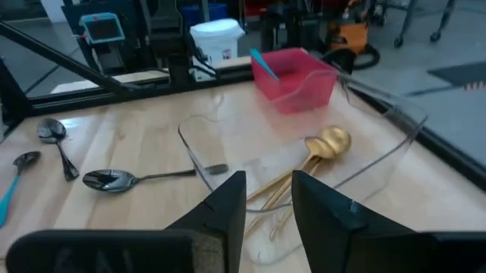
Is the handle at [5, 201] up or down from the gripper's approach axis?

Down.

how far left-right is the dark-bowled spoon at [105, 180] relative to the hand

Left by 20.3 cm.

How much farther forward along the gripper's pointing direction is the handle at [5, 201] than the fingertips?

18.9 cm.

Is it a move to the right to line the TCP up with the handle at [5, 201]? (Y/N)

N.

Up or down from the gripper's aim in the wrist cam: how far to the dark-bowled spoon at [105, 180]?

Down by 11.9 cm.

